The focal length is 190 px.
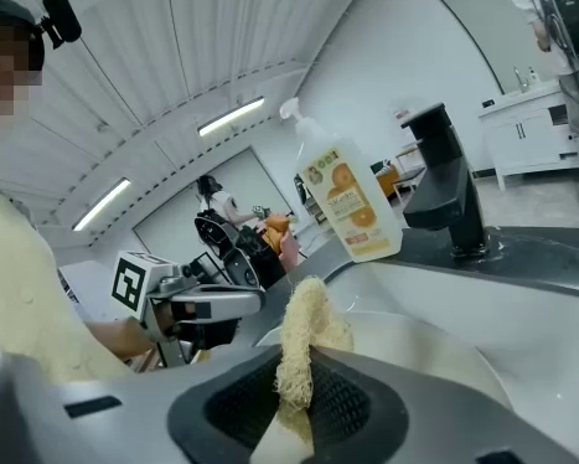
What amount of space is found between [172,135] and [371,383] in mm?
3705

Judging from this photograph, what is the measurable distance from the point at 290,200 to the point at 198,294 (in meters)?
4.36

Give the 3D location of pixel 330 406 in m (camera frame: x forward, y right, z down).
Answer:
(0.065, 0.019, 0.082)

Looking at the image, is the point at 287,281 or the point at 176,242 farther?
the point at 176,242

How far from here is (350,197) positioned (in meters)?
0.28

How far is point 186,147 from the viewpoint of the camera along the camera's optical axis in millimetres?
3313

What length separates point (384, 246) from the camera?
28.6cm

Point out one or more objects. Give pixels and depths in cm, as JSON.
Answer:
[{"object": "pan", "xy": [434, 356], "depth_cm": 19.8}, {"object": "sponge", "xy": [304, 324], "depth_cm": 10.1}]

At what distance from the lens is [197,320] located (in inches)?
7.27

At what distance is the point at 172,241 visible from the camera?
3904 mm

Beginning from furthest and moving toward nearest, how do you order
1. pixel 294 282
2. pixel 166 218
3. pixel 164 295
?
1. pixel 166 218
2. pixel 294 282
3. pixel 164 295

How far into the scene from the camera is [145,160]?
2746 millimetres

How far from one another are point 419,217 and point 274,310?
345 millimetres

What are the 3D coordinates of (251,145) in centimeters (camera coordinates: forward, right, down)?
(430.2, -91.5, -206.6)

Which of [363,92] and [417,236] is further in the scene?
[363,92]

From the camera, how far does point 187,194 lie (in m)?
4.02

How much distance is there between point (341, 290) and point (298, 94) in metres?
4.37

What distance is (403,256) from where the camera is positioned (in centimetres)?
27.3
